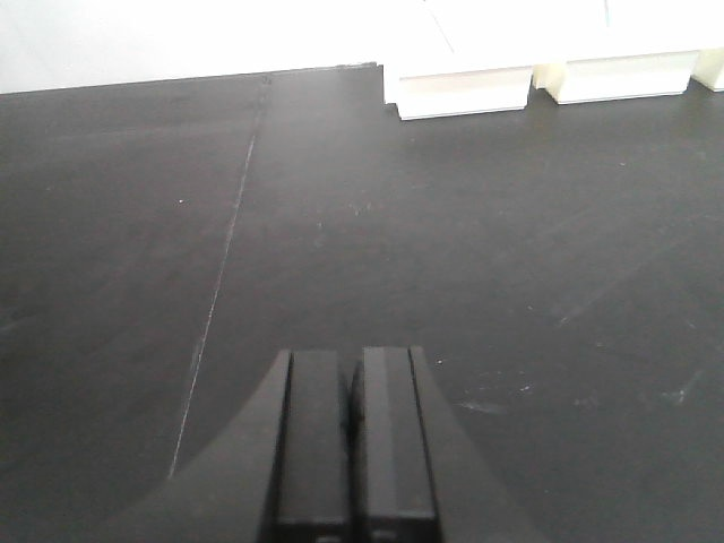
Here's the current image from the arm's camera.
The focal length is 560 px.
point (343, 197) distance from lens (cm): 45.7
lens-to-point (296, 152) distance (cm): 53.4
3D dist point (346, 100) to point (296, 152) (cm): 13.3
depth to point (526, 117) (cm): 55.4
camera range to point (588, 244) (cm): 37.9
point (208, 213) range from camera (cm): 45.2
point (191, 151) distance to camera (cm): 55.5
